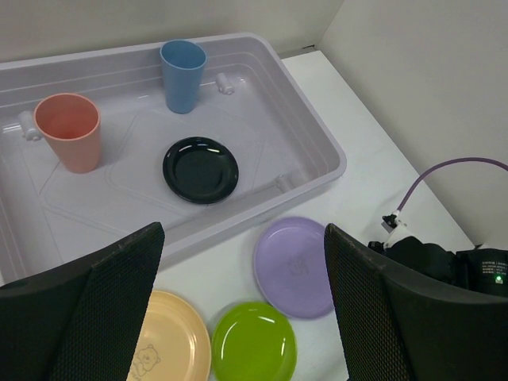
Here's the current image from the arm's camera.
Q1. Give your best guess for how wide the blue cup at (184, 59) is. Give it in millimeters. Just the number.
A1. 78

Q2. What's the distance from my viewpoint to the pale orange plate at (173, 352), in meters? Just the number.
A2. 0.485

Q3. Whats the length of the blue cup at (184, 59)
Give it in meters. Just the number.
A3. 0.142

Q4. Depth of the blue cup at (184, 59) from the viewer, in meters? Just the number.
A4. 0.623

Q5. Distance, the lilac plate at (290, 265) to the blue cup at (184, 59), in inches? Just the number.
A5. 18.2

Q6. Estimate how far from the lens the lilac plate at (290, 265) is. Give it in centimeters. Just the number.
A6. 61.0

